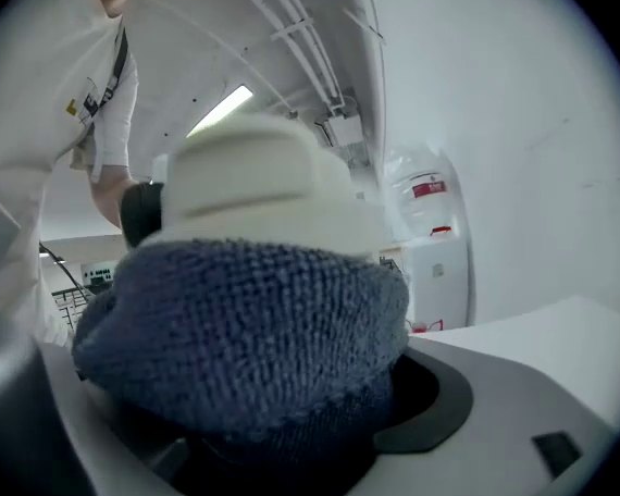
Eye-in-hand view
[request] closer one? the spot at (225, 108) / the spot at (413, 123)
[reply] The spot at (413, 123)
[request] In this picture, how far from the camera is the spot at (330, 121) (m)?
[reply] About 2.33 m
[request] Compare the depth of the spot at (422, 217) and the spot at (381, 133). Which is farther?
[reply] The spot at (381, 133)
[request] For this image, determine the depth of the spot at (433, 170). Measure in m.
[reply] About 0.67 m
